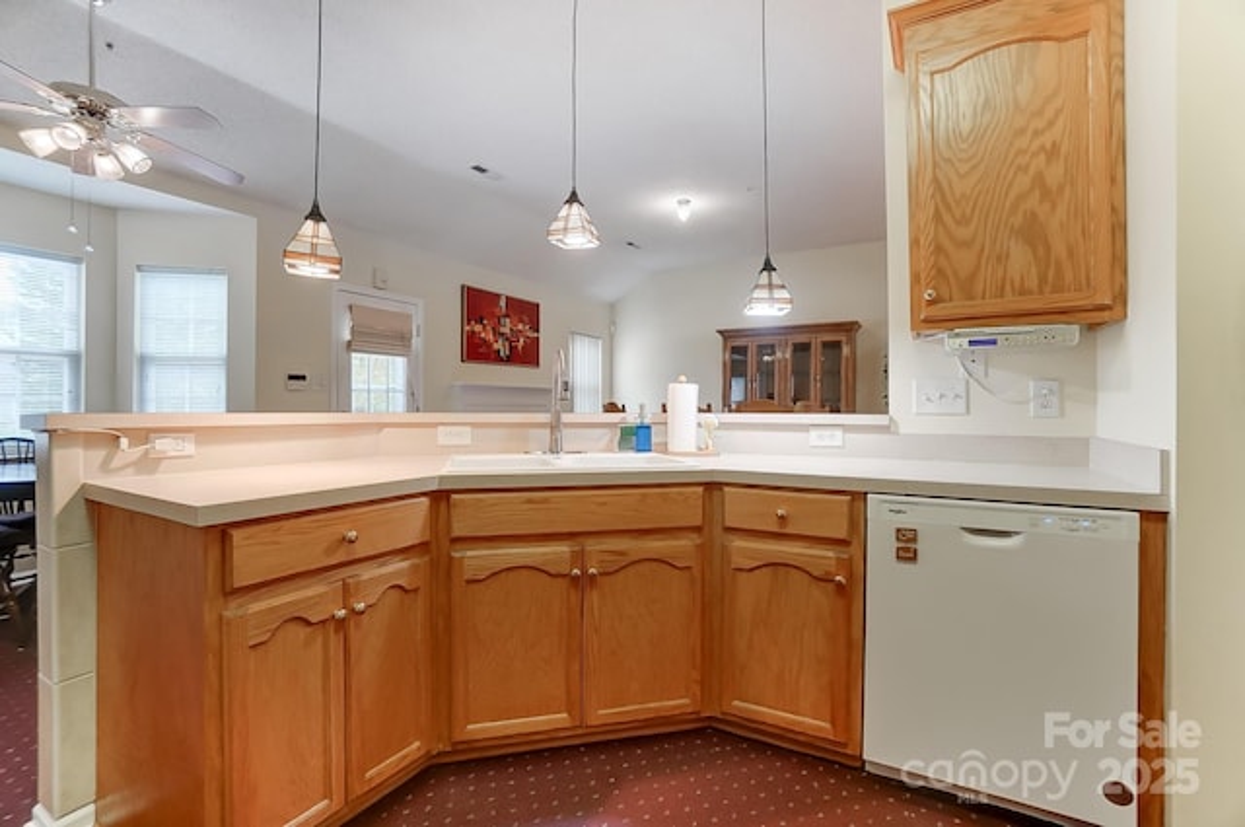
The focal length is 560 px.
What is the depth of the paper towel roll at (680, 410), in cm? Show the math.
Edge pixels: (682, 376), (682, 453)
Real size ≈ 28.9 cm
Size in the image = 453 − 376 = 77 px
Depth = focal length × real size / size in the image = 560 × 28.9 / 77 = 210.2 cm
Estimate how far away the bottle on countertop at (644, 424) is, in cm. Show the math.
Edge pixels: (643, 403), (643, 452)
Real size ≈ 19.0 cm
Size in the image = 452 − 403 = 49 px
Depth = focal length × real size / size in the image = 560 × 19.0 / 49 = 217.1 cm
